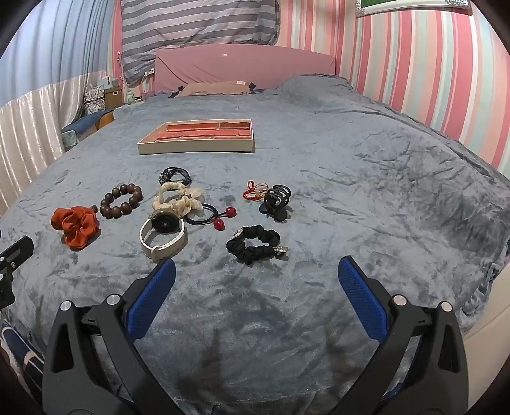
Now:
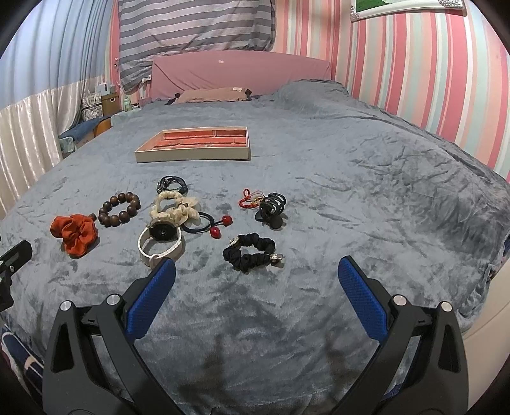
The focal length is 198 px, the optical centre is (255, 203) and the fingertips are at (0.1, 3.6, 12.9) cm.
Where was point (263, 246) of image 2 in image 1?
[267, 239]
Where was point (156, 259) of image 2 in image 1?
[157, 251]
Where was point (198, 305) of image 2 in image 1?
[200, 299]
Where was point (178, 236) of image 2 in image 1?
[181, 228]
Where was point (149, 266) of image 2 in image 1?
[151, 258]
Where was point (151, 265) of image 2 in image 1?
[152, 257]
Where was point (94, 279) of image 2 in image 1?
[94, 272]
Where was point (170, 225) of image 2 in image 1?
[173, 216]
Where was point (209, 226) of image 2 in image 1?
[213, 218]
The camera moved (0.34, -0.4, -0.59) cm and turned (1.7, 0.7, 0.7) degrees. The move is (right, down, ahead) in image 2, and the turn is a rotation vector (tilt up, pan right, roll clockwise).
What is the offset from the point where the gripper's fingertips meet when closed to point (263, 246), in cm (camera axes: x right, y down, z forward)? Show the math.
Match in image 1: (267, 239)
Lens distortion: small
With the camera's turn undone = (267, 239) rotated by (-1.7, -0.7, -0.7) degrees = (265, 245)
Disparity in x = 265 − 263 = 2 px, too small to triangulate
Depth ≈ 27.1 cm
Right of the camera = (x − centre x) × depth ÷ focal length = (263 − 255) × 27.1 ÷ 198 = 1.1 cm
Down from the camera = (y − centre y) × depth ÷ focal length = (246 − 203) × 27.1 ÷ 198 = 5.9 cm
From the fingertips = (right, down, depth) − fingertips = (1.1, 5.9, 27.1) − (0.1, 3.6, 12.9) = (1.0, 2.3, 14.2) cm
Between the fingers? no
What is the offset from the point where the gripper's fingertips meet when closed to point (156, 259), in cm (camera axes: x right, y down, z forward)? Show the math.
Match in image 1: (157, 251)
Lens distortion: too large to triangulate
Depth ≈ 21.8 cm
Right of the camera ≈ -12.4 cm
Down from the camera ≈ 7.0 cm
From the fingertips = (right, down, depth) − fingertips = (-12.4, 7.0, 21.8) − (0.1, 3.6, 12.9) = (-12.5, 3.4, 8.9) cm
Between the fingers? no
